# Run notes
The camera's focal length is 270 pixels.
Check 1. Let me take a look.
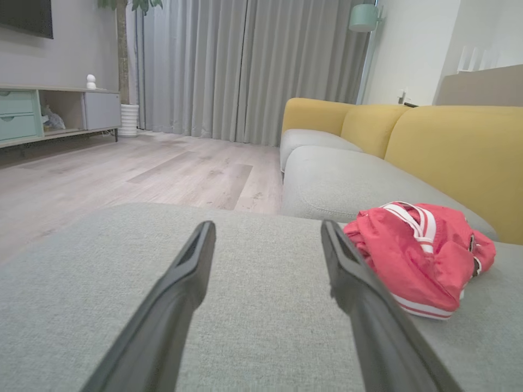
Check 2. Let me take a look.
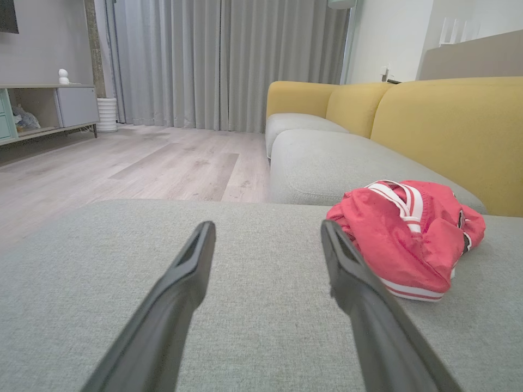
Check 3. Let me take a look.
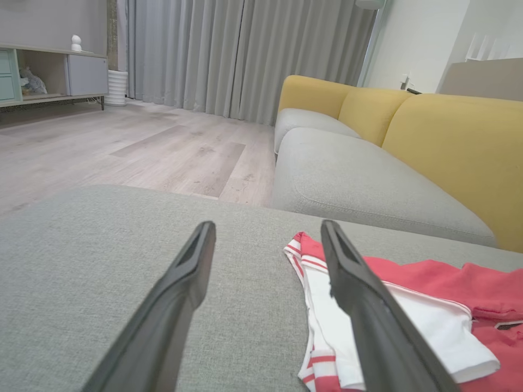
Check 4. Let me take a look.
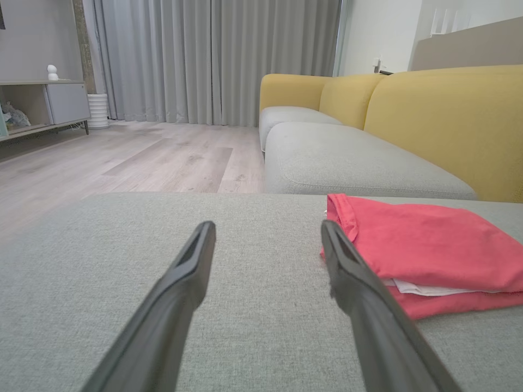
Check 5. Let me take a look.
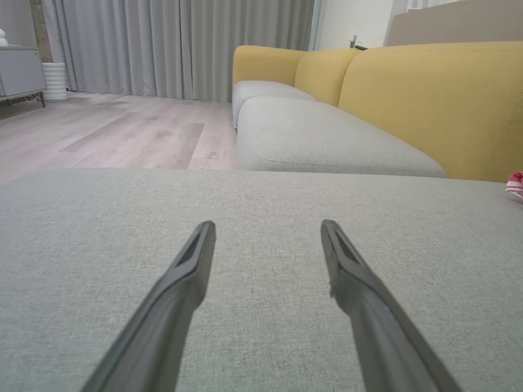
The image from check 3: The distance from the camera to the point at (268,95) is 11.5 feet.
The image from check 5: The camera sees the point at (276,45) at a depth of 10.9 feet.
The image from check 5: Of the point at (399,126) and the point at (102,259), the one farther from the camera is the point at (399,126).
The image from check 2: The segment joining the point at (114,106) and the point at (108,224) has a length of 10.3 feet.
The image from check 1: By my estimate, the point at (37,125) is 6.0 feet from the camera.
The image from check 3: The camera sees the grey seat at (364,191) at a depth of 2.2 feet.
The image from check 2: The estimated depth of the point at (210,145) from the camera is 8.8 feet.
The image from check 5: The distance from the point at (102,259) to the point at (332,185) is 1.0 feet.
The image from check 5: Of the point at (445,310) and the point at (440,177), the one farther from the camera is the point at (440,177).
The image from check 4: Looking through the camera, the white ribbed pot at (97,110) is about 9.4 feet away.
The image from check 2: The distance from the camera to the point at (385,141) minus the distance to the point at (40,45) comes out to -2.8 feet.
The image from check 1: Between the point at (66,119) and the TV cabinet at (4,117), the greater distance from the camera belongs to the point at (66,119).
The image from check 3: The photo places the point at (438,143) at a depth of 3.5 feet.
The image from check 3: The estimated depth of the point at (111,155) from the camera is 5.2 feet.
